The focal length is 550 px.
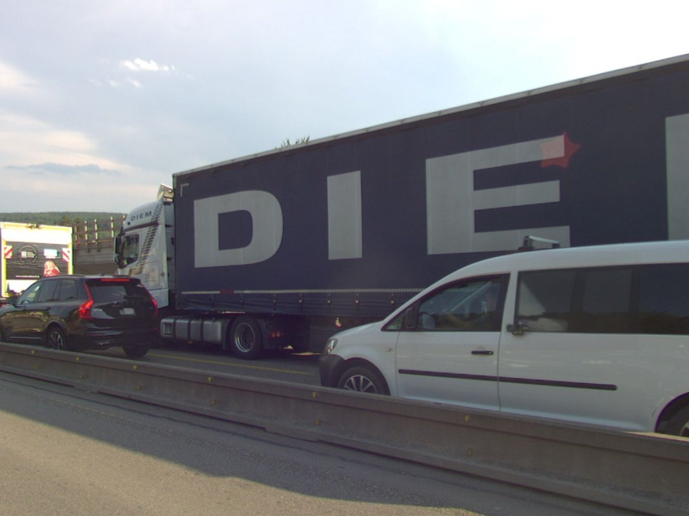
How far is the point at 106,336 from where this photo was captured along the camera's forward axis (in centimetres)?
949

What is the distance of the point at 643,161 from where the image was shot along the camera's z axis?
287 inches

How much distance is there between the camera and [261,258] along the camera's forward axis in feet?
35.2

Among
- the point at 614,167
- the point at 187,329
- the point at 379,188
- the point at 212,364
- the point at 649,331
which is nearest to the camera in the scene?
the point at 649,331

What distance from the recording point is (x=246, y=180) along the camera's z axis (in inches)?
435

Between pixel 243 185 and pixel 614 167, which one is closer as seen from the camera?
pixel 614 167

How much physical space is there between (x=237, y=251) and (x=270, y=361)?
7.47 ft

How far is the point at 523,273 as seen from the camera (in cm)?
516

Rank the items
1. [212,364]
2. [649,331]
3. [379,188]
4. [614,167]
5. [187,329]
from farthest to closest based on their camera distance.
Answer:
[187,329]
[212,364]
[379,188]
[614,167]
[649,331]

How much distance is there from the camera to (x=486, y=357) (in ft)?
16.7

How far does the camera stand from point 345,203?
9.69m

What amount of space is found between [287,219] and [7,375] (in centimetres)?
573

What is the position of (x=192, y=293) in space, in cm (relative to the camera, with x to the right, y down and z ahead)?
(-338, 77, 1191)

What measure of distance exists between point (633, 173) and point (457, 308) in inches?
136

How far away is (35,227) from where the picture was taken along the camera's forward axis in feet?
60.8

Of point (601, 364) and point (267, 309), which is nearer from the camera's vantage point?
point (601, 364)

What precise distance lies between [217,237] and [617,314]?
850 cm

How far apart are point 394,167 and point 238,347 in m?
4.76

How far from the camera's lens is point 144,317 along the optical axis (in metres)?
10.0

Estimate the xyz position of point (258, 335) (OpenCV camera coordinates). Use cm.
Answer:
(-170, 148, 1069)

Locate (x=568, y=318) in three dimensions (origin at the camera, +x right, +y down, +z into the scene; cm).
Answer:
(182, 49, 479)

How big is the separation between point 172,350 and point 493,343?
9.73 meters

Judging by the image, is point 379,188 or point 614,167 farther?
point 379,188
